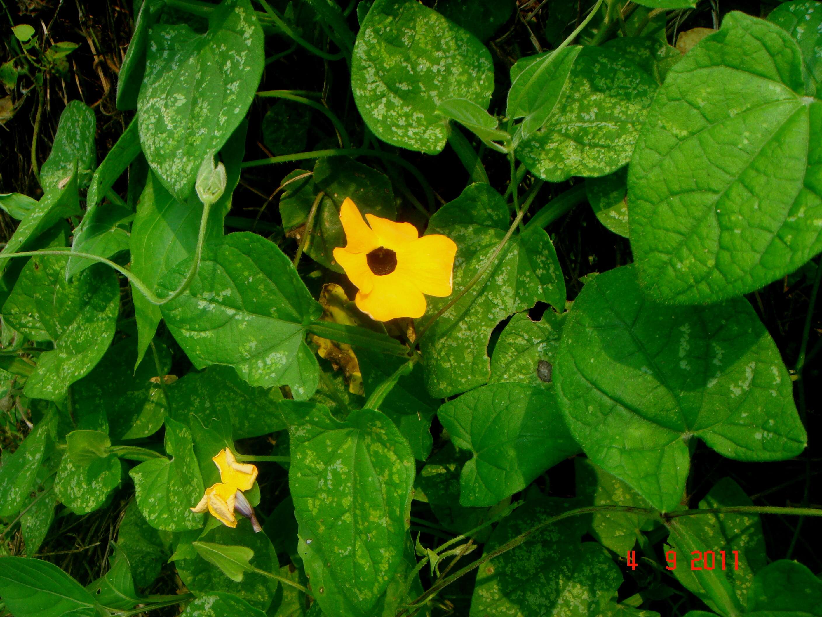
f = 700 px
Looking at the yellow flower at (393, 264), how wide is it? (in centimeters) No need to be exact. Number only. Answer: 4
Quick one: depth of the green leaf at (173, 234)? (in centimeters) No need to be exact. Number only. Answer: 26
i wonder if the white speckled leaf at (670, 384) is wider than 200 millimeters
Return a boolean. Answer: False
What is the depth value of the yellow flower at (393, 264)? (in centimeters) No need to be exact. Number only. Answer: 24
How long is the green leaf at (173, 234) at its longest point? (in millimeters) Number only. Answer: 97
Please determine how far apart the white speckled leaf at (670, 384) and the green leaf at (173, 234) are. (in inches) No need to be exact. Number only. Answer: 7
